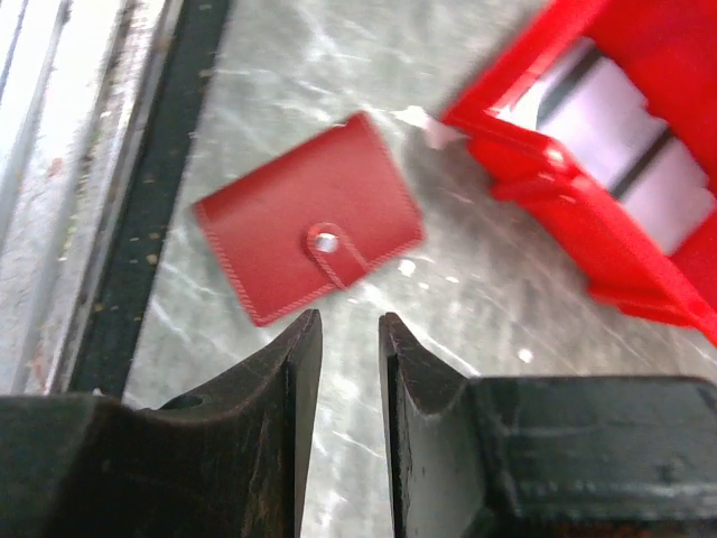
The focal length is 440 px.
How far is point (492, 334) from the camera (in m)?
0.27
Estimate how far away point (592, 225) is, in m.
0.21
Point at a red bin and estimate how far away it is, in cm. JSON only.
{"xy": [661, 42], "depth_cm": 23.3}
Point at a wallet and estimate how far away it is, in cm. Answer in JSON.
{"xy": [317, 218], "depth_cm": 22.9}
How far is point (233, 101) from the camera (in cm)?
24.1
